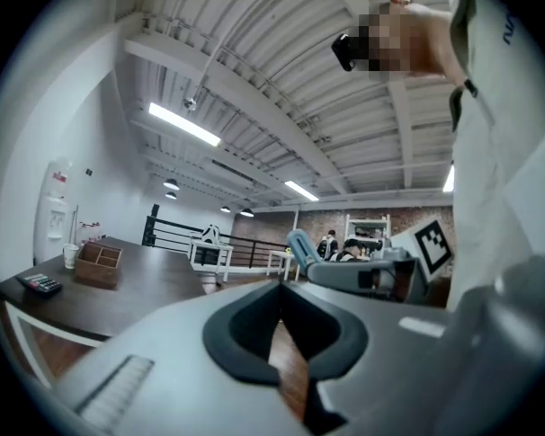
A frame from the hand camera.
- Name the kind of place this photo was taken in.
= An indoor industrial-style workspace
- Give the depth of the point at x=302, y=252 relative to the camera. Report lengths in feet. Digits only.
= 0.6
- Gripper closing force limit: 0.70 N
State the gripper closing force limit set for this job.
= The gripper closing force limit is 0.70 N.
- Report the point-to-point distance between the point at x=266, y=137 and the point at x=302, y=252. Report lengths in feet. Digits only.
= 8.2
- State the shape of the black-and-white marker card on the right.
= Square
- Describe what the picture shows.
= A fisheye view past a grey gripper shows a dark table with a wooden box, a white cup and a black remote-like device, with a person close by on the right and others in the background.
